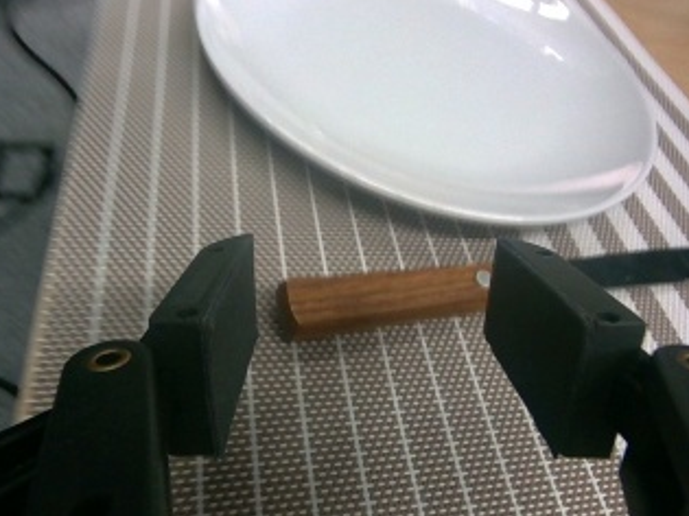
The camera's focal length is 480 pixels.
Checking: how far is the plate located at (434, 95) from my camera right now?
21.0 cm

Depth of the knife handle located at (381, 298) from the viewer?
12.9 cm

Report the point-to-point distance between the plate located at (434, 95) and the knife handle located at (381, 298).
11.9 cm

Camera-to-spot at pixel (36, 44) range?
106.8 cm

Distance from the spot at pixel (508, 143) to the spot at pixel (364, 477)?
14.9 cm

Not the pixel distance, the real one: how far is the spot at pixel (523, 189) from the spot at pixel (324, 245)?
8.0 cm

